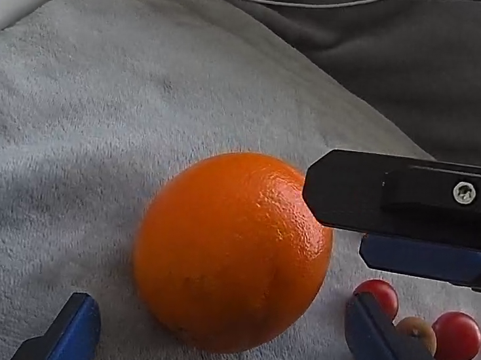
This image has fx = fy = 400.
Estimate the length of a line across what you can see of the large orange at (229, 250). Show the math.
Real size ≈ 6.0 cm
Edge pixels: (187, 168), (273, 337)
Size in pixels = √((273 - 187)² + (337 - 168)²) = 190 px
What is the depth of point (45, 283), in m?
0.119
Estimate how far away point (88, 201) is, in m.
0.146
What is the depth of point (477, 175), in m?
0.072
